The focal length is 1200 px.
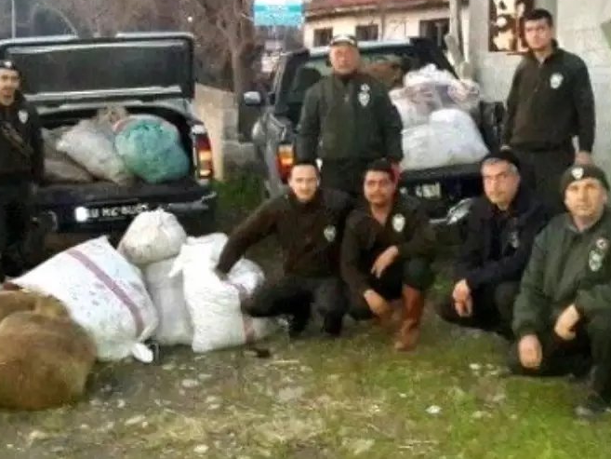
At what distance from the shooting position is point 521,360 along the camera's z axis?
5424mm

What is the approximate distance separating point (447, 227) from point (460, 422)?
292cm

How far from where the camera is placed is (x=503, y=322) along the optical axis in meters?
6.06

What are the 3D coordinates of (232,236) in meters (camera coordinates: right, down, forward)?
(-0.41, 0.04, 6.77)

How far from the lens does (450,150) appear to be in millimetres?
8568

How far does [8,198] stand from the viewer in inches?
307

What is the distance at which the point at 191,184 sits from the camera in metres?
8.74

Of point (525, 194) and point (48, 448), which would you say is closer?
point (48, 448)

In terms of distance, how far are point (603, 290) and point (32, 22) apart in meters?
64.2

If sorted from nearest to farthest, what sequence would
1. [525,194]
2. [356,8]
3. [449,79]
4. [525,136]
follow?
[525,194] < [525,136] < [449,79] < [356,8]

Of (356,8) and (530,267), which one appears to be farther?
(356,8)

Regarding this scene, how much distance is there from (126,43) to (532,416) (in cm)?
547

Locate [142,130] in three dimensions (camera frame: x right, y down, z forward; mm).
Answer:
(-1185, -718, 8743)

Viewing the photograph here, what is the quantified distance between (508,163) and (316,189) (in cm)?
111

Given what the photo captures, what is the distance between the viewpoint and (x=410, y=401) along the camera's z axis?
18.7 feet

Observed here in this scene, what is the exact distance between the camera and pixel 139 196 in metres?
8.59

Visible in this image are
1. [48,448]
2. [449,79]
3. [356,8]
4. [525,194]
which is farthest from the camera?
[356,8]

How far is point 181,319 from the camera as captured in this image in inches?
271

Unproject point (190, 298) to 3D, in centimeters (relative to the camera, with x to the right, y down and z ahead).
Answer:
(-65, 39, 674)

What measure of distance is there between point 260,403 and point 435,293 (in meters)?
2.31

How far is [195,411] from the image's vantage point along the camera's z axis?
5.72m

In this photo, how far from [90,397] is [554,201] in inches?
111

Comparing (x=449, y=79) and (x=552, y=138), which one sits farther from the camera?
(x=449, y=79)
